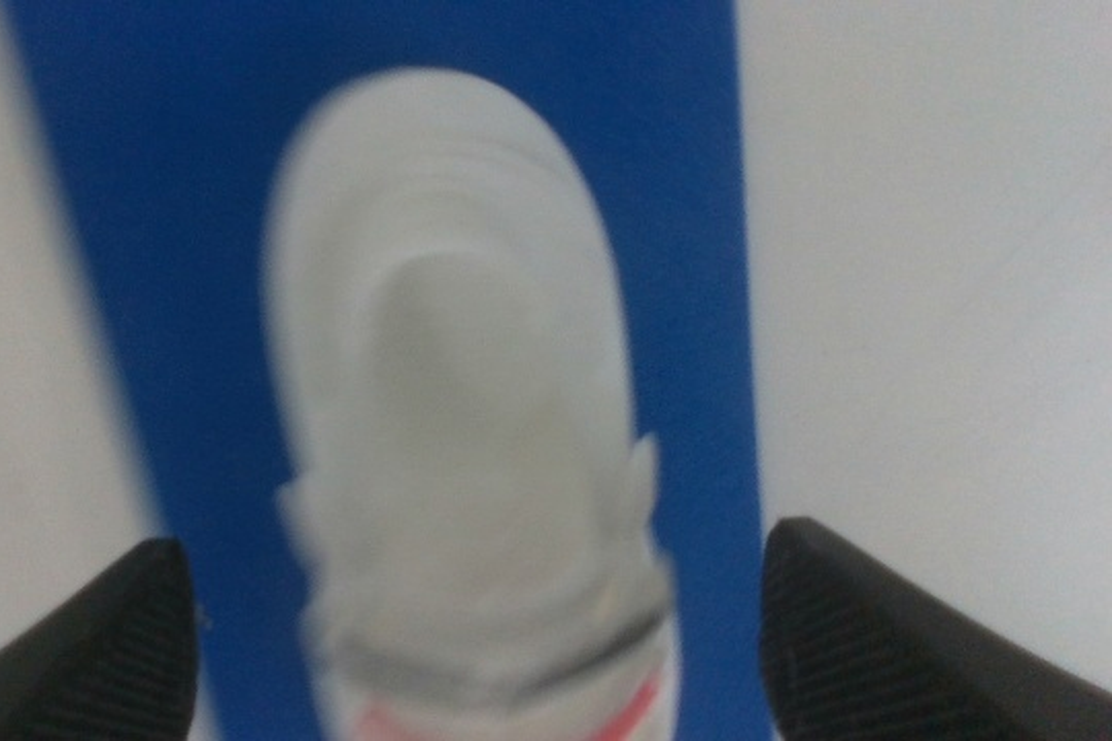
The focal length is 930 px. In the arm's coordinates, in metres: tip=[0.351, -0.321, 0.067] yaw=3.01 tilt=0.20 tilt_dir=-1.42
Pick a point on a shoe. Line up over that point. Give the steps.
Shoe: at (454, 412)
Spot straight below the gripper: (496, 500)
Offset right in the picture: about -0.007 m
Offset up in the picture: about 0.015 m
Picture right, in the arm's axes = (cos(yaw), sin(yaw)) = (cos(3.01), sin(3.01)) = (-0.991, 0.131)
Picture up, in the arm's axes = (-sin(yaw), cos(yaw)) = (-0.131, -0.991)
Move = offset right * picture right + offset up * picture up = -0.007 * (-0.991, 0.131) + 0.015 * (-0.131, -0.991) = (0.005, -0.016) m
New position = tip + move = (0.351, -0.321) + (0.005, -0.016) = (0.356, -0.337) m
Length of the move = sqrt(0.005^2 + (-0.016)^2) = 0.017 m
Lined up before the move (within 0.02 m)? 0.017 < 0.02, so yes
